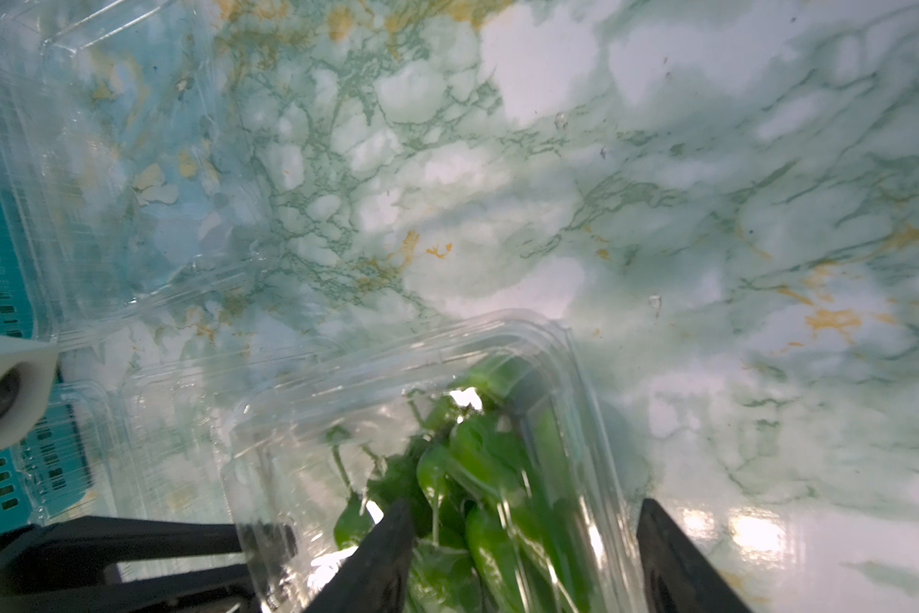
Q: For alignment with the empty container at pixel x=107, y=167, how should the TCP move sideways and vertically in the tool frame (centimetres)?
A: You point straight at the empty container at pixel x=107, y=167 after moving 27.6 centimeters to the left and 6.3 centimeters up.
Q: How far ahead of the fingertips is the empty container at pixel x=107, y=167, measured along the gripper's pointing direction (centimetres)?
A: Along the gripper's pointing direction, the empty container at pixel x=107, y=167 lies ahead of the fingertips by 19.4 centimeters.
